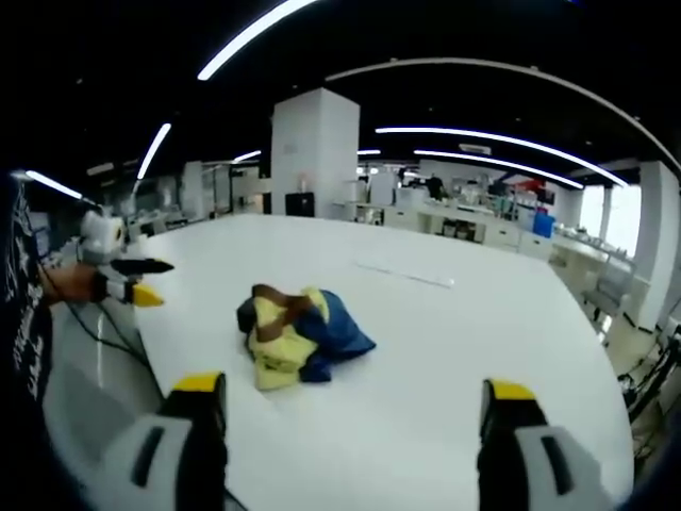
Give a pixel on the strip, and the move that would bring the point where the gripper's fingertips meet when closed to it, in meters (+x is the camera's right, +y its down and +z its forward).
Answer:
[404,275], offset (0.137, -0.059, 0.471)

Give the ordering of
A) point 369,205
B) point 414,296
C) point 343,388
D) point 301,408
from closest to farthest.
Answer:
point 301,408
point 343,388
point 414,296
point 369,205

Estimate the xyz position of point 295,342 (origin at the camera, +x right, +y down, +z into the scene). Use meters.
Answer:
(-0.071, 0.084, 0.273)

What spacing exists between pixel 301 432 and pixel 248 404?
75 mm

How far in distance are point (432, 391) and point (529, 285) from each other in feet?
1.863

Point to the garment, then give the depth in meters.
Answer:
(298, 335), 0.285 meters

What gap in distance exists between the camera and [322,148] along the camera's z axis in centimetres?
265.9

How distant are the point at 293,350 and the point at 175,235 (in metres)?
1.491

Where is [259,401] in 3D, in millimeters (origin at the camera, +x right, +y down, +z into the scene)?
(-109, 149, 221)

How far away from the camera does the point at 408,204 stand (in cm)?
241.8

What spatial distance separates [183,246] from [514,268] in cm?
148.3

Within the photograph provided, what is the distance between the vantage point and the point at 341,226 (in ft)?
4.052

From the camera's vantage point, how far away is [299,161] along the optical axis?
2.789 metres

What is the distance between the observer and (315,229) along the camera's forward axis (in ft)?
3.780

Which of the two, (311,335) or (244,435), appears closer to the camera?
(244,435)

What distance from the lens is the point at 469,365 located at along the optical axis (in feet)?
0.921

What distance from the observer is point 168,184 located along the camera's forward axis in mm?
4035

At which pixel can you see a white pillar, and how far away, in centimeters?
[313,154], 266.2 centimeters

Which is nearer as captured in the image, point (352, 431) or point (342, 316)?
point (352, 431)

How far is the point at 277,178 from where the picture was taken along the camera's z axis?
3056 millimetres
